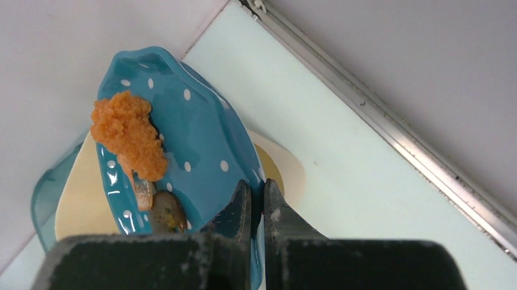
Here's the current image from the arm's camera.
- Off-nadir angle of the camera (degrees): 17
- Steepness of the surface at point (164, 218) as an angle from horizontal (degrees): 16
